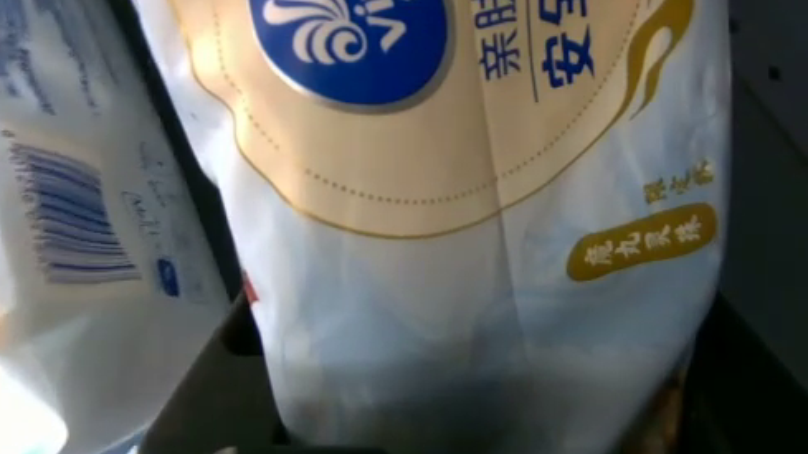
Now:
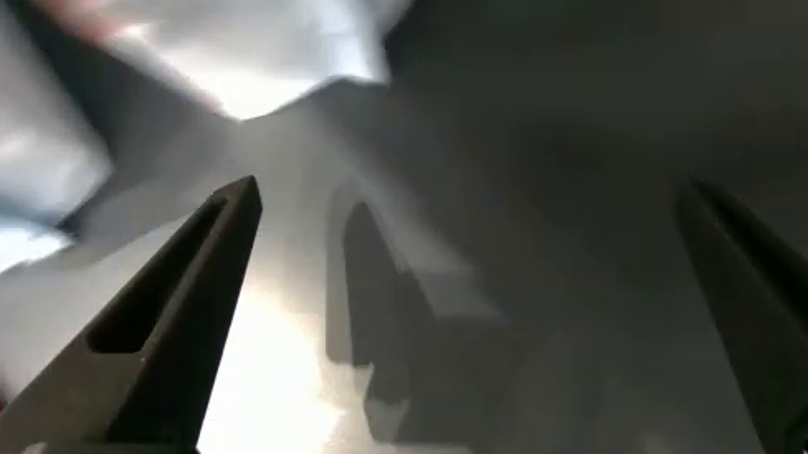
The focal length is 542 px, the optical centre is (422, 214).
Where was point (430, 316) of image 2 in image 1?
out of view
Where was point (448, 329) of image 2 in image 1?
out of view
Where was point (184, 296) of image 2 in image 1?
on the gripper
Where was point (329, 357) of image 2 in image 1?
out of view
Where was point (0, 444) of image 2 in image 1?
on the gripper
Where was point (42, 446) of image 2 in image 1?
on the gripper
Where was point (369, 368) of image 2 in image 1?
out of view
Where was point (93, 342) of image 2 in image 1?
on the gripper
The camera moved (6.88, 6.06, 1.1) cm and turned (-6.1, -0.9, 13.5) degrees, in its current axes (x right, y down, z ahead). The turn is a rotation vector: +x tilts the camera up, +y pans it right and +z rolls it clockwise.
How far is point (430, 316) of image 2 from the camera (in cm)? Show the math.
Match in image 1: out of view, so can't triangulate
Depth ≈ 16.3 cm
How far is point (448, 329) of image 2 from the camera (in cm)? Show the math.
Match in image 1: out of view, so can't triangulate
Depth ≈ 16.2 cm
